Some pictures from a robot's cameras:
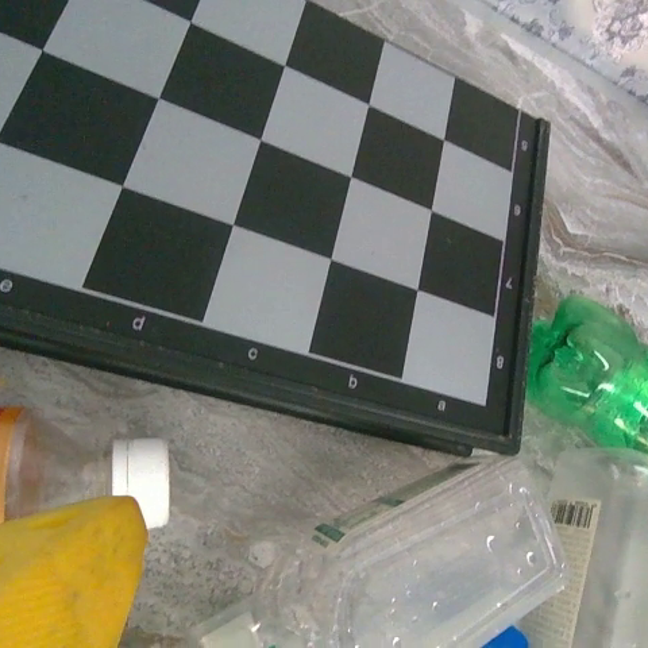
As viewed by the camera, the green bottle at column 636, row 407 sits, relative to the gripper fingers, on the right.
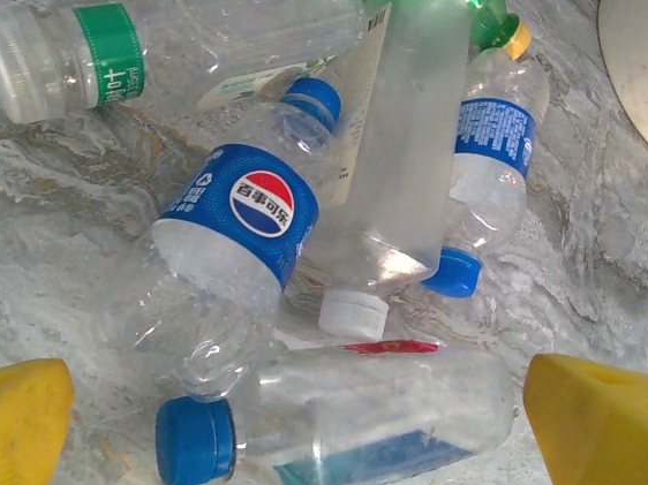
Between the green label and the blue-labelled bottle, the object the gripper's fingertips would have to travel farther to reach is the green label.
